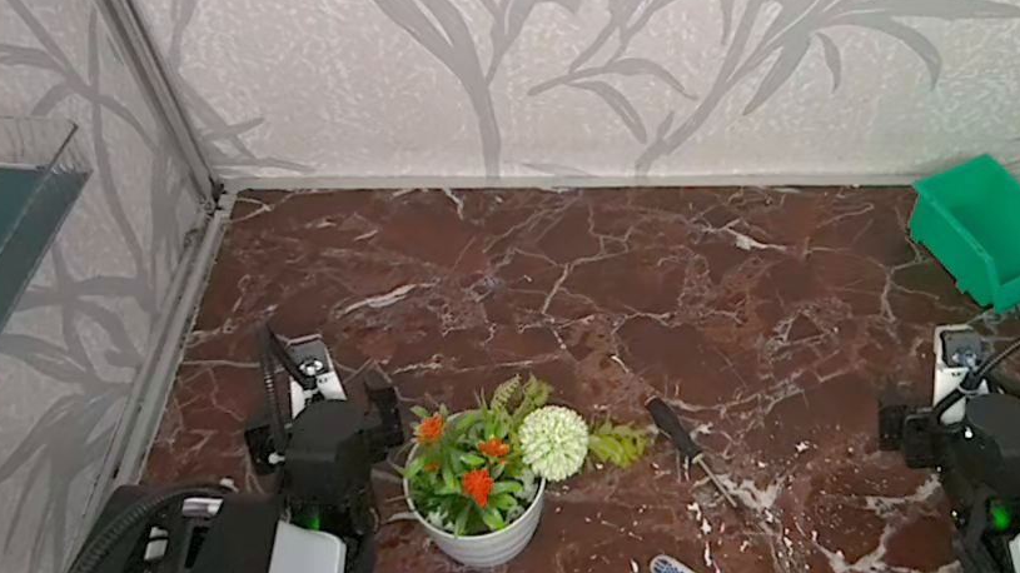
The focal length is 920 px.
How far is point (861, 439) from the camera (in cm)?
99.5
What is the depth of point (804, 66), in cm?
114.8
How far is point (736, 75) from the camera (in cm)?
116.0
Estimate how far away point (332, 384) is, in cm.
84.1
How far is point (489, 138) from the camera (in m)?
1.23
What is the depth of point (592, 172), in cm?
126.8
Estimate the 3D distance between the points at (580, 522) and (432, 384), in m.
0.24
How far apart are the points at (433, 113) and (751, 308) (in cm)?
47.6
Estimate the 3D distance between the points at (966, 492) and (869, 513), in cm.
17.5
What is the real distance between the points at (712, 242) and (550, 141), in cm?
25.4
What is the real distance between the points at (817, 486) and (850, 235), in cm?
36.4
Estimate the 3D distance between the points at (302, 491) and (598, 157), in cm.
66.0
